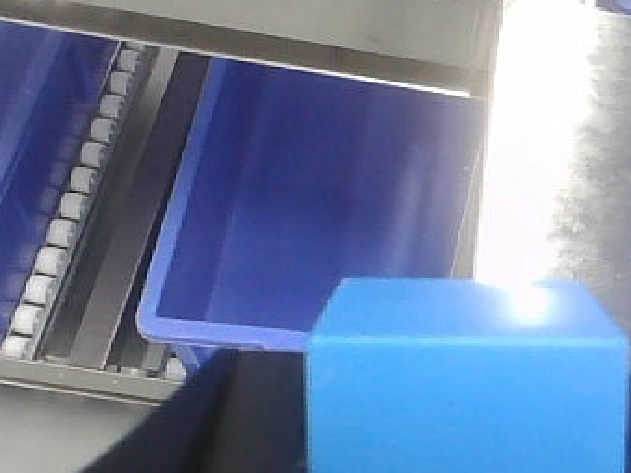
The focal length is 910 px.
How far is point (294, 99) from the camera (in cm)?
116.0
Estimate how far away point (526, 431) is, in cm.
9.4
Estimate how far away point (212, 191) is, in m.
0.956
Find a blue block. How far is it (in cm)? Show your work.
Location: (466, 401)
Opposite edges: (309, 460), (624, 460)
Size in the image = 624 - 309 = 315 px
Actual size ≈ 3.3 cm
Depth = focal length · actual size / size in the image = 910 · 3.3 / 315 = 9.5 cm
